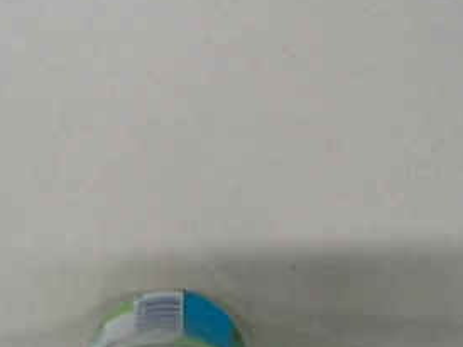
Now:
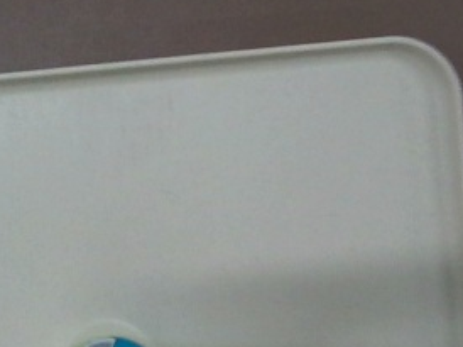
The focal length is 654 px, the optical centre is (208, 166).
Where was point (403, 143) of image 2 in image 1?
out of view
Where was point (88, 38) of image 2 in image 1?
out of view
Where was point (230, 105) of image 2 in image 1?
out of view
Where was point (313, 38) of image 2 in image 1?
out of view
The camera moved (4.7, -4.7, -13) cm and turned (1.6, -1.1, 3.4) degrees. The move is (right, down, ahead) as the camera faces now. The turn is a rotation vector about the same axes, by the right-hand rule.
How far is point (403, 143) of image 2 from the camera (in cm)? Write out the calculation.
In image 1: out of view, so can't triangulate
Depth by eye ≈ 33.9 cm
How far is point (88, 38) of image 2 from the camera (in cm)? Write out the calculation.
In image 1: out of view, so can't triangulate
Depth by eye ≈ 34.1 cm
